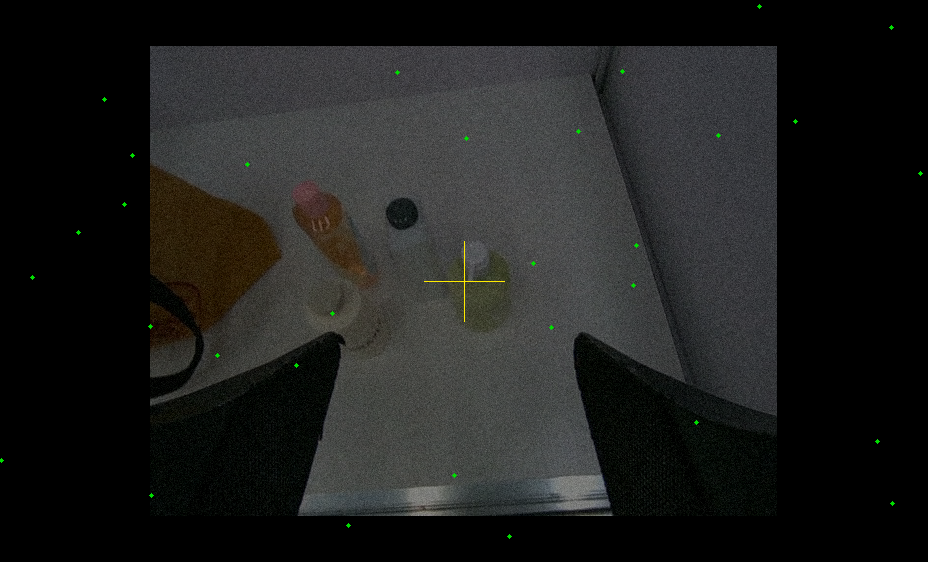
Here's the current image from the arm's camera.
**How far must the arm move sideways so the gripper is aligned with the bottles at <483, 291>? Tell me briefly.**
28 millimeters to the right or so.

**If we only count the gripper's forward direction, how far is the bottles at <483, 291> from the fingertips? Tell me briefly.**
Still 199 millimeters.

